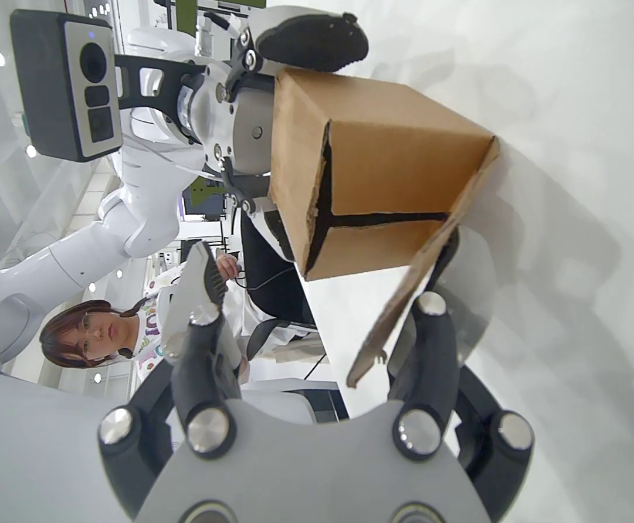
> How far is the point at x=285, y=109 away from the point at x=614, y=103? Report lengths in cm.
I get 12.4 centimetres.
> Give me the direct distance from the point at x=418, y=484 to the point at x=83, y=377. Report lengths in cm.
~593.7 centimetres
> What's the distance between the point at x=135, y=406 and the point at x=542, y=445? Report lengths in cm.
Somewhere around 15.2 centimetres.
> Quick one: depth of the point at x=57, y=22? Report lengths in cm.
Estimated at 10.2 centimetres.
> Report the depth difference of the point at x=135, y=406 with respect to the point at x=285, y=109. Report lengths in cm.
My estimate is -4.7 centimetres.
